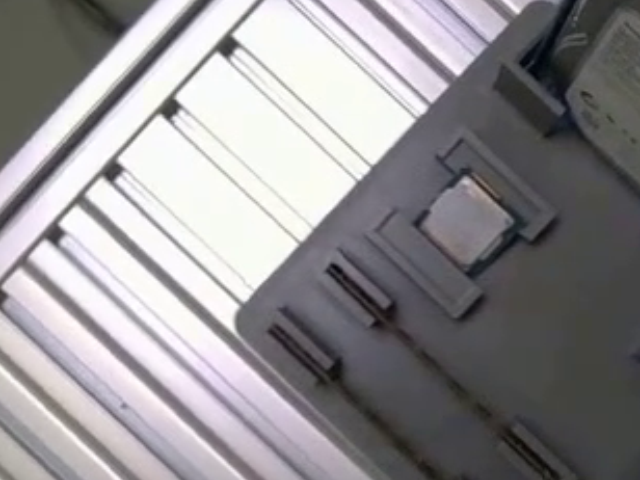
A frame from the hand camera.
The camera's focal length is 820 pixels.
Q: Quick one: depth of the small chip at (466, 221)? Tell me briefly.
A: The camera is separated from the small chip at (466, 221) by 36.1 cm.
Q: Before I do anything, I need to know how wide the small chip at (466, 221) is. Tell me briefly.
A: The span of the small chip at (466, 221) from edge to edge is 3.6 cm.
